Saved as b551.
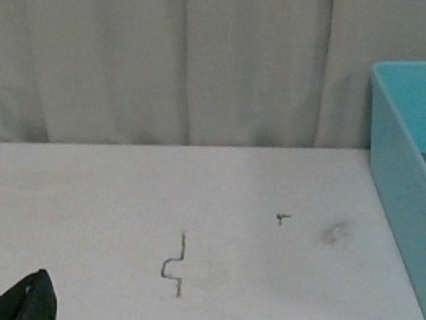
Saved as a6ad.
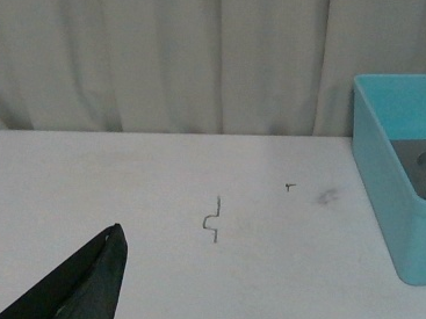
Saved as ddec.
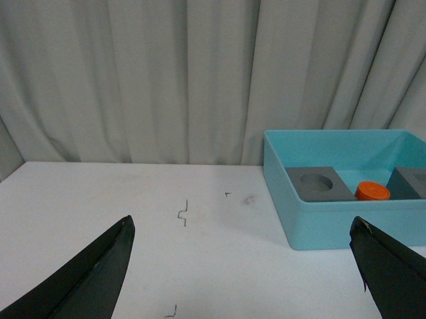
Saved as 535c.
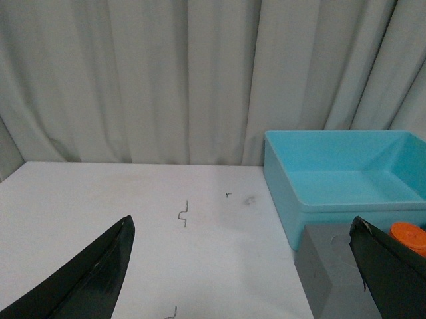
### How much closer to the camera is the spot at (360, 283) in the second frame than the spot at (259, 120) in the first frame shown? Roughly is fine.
197 millimeters

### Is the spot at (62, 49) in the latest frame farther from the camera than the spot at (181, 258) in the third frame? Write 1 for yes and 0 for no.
1

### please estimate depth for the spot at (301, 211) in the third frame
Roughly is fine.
363 millimeters

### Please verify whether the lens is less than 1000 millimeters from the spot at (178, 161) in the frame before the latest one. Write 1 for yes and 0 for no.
1

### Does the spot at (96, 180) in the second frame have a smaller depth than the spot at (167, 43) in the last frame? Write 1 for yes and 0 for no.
0

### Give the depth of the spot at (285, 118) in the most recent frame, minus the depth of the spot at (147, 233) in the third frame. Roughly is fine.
99 millimeters

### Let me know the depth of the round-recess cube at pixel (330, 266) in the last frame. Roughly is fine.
290 millimeters

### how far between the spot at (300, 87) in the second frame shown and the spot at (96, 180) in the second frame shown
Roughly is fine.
265 millimeters

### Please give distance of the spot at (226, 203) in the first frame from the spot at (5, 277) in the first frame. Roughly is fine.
181 millimeters

